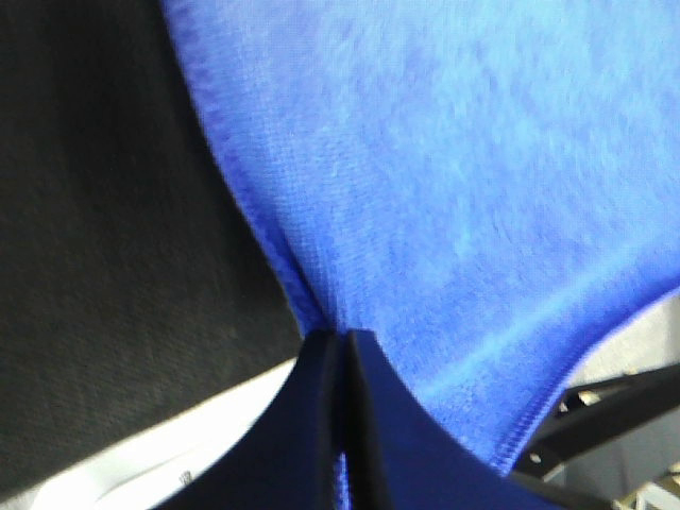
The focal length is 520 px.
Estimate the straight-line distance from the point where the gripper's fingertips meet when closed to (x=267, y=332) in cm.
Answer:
7.0

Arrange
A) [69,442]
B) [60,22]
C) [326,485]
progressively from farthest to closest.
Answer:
[69,442] → [60,22] → [326,485]

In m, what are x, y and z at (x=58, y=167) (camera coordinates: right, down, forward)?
(-0.074, -0.017, 0.140)

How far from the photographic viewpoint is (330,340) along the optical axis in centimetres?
11.0

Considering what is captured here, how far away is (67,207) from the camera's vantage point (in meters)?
0.143

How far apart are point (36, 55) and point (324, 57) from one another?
0.081m

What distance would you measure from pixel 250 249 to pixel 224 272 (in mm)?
11

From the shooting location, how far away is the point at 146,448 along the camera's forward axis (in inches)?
6.98

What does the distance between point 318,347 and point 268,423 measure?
0.090ft

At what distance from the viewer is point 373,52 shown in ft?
0.588

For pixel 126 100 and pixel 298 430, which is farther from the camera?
pixel 126 100

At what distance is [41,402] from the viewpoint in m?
0.150

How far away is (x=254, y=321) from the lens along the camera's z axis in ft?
0.597

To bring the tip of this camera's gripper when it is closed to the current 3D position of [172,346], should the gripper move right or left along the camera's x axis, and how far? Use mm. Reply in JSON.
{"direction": "left", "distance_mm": 53}

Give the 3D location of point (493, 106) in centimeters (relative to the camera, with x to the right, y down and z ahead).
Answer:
(6.4, -5.1, 21.6)

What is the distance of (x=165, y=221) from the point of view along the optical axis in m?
0.158

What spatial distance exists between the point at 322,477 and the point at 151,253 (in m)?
0.110

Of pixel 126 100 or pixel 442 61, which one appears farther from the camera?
pixel 442 61

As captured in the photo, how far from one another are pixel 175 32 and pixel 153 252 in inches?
2.51

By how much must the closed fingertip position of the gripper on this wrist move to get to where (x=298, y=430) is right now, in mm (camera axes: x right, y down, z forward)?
(-6, -2, -43)

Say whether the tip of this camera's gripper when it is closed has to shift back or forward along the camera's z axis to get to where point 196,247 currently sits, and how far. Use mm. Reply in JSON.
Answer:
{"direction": "forward", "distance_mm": 44}

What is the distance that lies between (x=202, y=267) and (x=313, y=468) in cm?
11.0

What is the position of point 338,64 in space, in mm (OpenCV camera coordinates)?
(0, -55, 172)

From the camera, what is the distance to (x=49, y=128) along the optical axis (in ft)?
0.447

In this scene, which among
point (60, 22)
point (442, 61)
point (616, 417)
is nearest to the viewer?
point (60, 22)

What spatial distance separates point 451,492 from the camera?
0.202ft

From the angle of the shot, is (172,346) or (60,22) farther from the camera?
(172,346)
